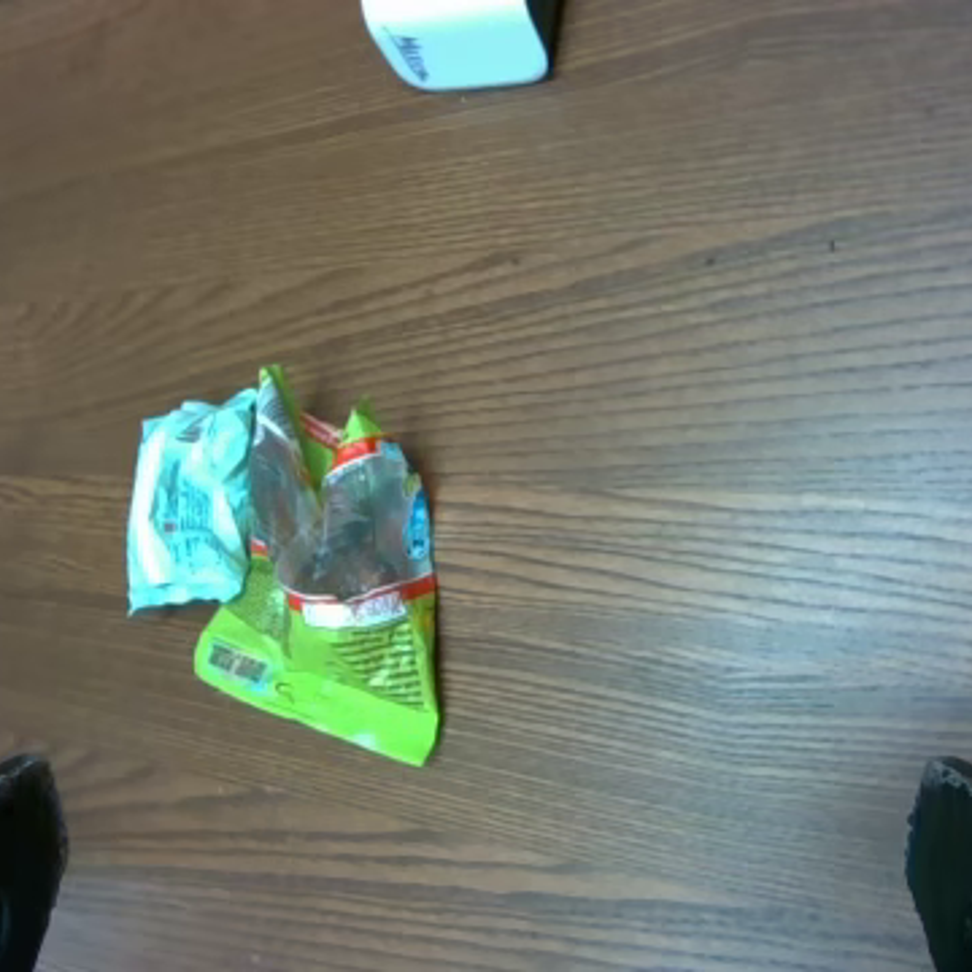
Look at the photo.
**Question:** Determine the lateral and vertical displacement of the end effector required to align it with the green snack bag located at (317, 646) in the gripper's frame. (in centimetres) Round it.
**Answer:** Left: 8 cm; down: 17 cm

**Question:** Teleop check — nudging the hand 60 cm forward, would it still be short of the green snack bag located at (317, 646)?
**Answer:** No

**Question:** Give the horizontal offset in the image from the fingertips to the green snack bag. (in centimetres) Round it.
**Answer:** Left: 8 cm

